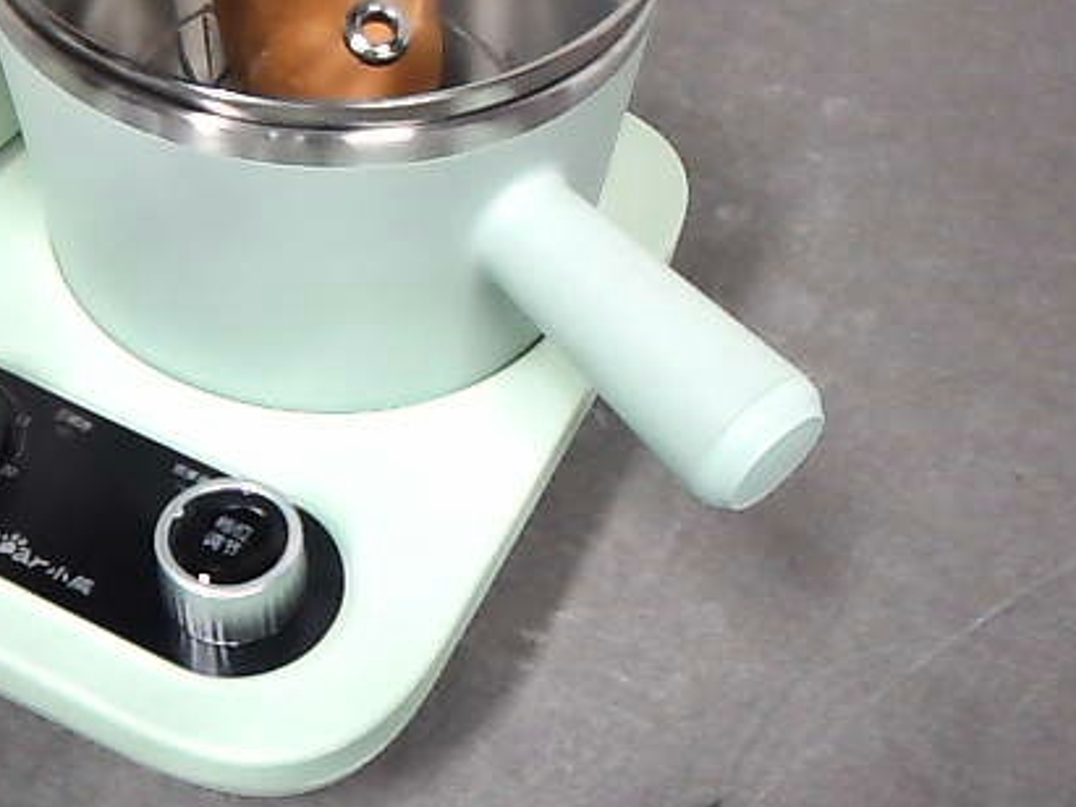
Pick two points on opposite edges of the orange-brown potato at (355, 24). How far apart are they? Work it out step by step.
Real size ≈ 5.7 cm
Edges: (218, 24), (443, 24)
Size in the image = 443 - 218 = 225 px
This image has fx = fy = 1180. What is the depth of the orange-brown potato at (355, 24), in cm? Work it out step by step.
Distance = focal length * real size / size in the image = 1180 * 5.7 / 225 = 29.9 cm
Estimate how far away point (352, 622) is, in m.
0.275
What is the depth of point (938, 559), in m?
0.366
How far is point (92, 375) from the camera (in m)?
0.309
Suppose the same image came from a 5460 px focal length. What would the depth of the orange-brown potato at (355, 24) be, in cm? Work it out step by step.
Distance = focal length * real size / size in the image = 5460 * 5.7 / 225 = 138.3 cm
